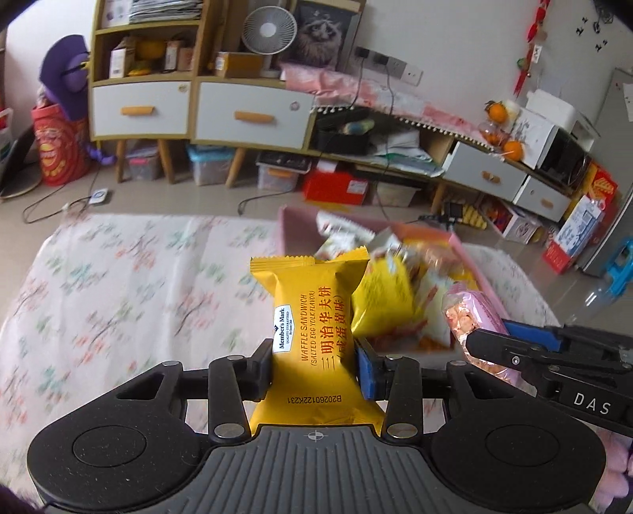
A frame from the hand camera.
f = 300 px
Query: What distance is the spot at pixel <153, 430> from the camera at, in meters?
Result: It's 0.055 m away.
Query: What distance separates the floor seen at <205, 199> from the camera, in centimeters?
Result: The depth is 95.3 cm.
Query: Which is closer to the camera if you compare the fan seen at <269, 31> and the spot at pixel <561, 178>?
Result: The fan seen at <269, 31>, by the look of it.
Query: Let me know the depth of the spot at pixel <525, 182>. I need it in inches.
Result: The depth is 43.1 in.
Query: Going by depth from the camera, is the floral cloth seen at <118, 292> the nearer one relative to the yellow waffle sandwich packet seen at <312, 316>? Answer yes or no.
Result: No
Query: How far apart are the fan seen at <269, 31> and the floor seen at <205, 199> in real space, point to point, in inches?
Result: Approximately 24.7 in.
